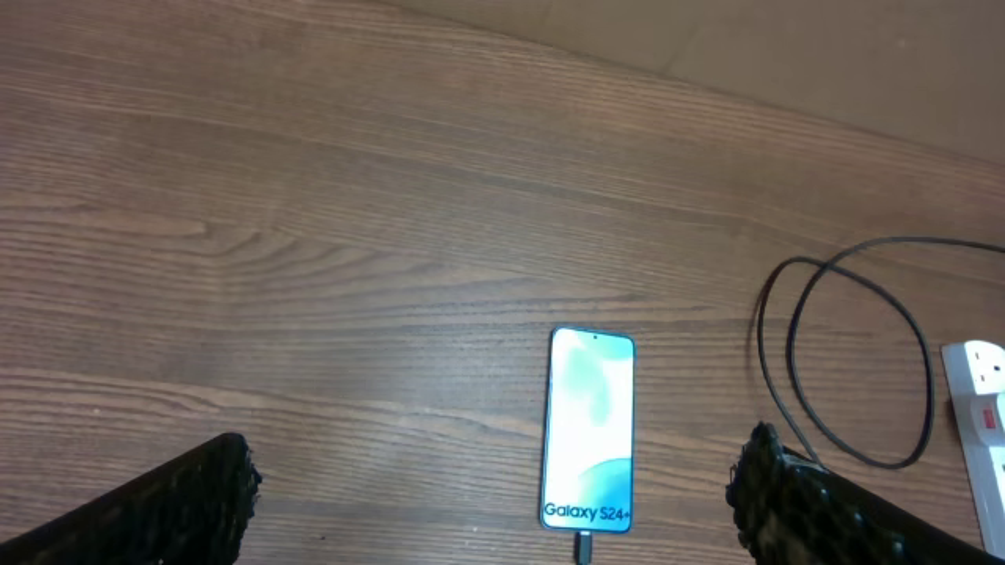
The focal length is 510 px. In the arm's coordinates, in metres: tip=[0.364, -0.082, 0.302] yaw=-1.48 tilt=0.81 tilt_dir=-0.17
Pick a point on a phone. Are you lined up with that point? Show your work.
Phone: pixel (588, 471)
Where the gripper would land, going straight down: (390, 454)
Error right in the picture ~ 0.156 m
Error up in the picture ~ -0.012 m
Picture right, in the arm's axes = (cos(yaw), sin(yaw)) = (cos(-1.48), sin(-1.48)) = (0.091, -0.996)
Picture up, in the arm's axes = (-sin(yaw), cos(yaw)) = (0.996, 0.091)
Move = error right * picture right + error up * picture up = 0.156 * (0.091, -0.996) + (-0.012) * (0.996, 0.091) = (0.002, -0.156) m
Target = tip + move = (0.364, -0.082) + (0.002, -0.156) = (0.366, -0.238) m
Distance to move = sqrt(0.002**2 + (-0.156)**2) = 0.156 m
Lined up (within 0.02 m)? 0.156 >= 0.02, so no
